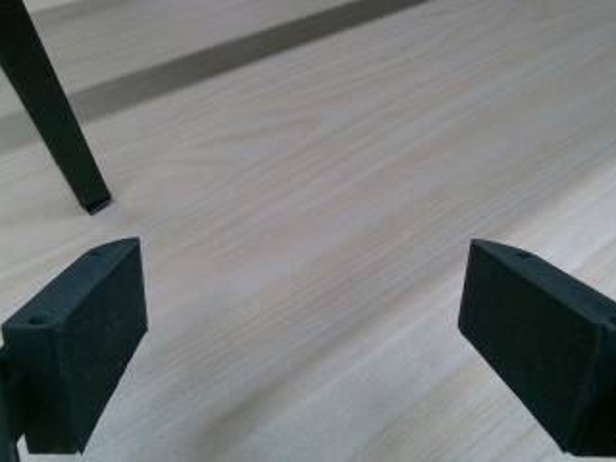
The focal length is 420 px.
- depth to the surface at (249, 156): 10.5 inches
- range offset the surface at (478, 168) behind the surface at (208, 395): 4.2 inches
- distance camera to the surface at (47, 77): 6.7 inches
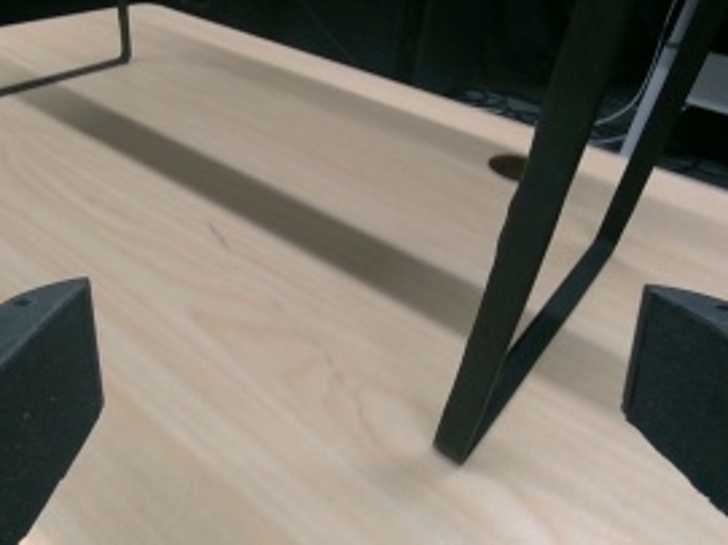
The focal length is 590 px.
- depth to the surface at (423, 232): 13.5 inches
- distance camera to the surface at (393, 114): 19.1 inches
